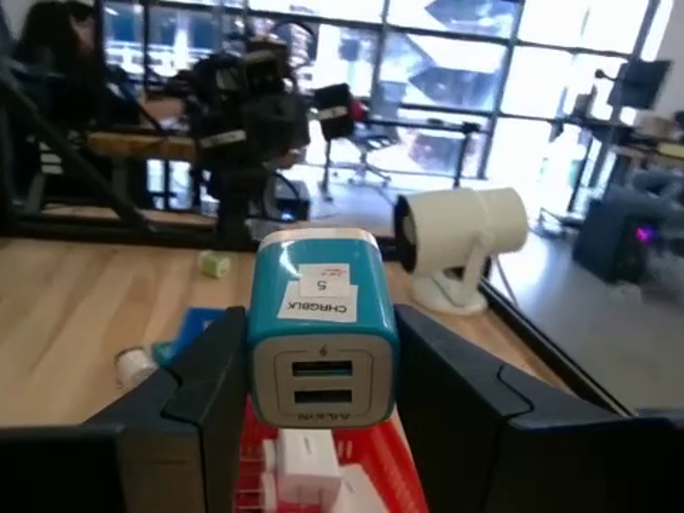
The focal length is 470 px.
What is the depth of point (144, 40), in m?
3.47
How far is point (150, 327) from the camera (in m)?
0.52
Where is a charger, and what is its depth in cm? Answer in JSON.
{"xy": [321, 319], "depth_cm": 9.0}
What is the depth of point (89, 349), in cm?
46.6
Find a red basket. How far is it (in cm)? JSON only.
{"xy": [372, 446], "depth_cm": 33.5}
